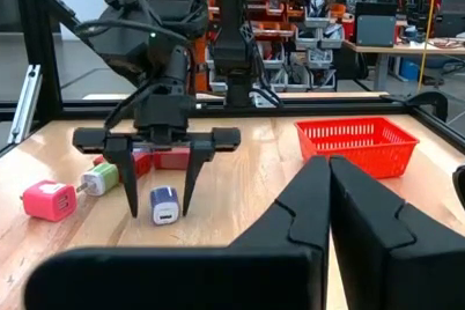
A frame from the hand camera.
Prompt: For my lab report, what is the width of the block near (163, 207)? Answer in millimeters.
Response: Approximately 31 millimeters

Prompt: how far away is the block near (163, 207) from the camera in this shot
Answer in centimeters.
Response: Approximately 41.4 centimeters

